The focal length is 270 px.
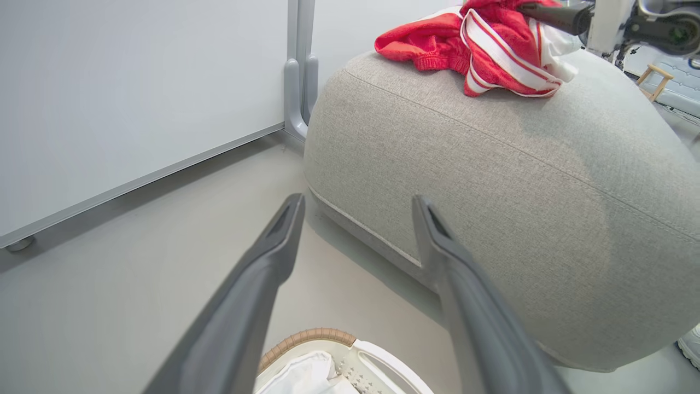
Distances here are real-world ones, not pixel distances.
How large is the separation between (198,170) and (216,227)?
18.9cm

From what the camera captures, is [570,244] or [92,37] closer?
[570,244]

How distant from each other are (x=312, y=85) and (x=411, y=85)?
1.424ft

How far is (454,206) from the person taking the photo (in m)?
0.33

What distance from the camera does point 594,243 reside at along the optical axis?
0.27 meters

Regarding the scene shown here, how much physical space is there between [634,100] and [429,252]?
54.6 centimetres

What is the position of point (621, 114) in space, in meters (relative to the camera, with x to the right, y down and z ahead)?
(0.367, -0.098, 0.346)

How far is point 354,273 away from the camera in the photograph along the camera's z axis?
50.6 centimetres

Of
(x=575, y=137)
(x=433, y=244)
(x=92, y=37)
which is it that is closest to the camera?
(x=433, y=244)

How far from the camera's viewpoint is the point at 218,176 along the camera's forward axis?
2.061 ft

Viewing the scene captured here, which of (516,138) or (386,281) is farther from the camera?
(386,281)

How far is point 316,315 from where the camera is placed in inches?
17.18

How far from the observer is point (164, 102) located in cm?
45.2

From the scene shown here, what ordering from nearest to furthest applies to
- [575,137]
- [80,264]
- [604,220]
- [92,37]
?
[604,220] → [575,137] → [92,37] → [80,264]

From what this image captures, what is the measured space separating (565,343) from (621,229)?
169 millimetres

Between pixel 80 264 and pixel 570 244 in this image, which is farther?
pixel 80 264

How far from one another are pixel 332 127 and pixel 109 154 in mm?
374

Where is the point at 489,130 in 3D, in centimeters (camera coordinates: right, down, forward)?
(15.9, -6.5, 30.6)

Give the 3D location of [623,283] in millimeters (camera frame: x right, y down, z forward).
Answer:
(283, 101, 263)

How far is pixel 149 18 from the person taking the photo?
0.37 m

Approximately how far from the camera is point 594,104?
34.9cm

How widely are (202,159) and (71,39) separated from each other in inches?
11.38

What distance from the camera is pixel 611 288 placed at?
26.9 cm
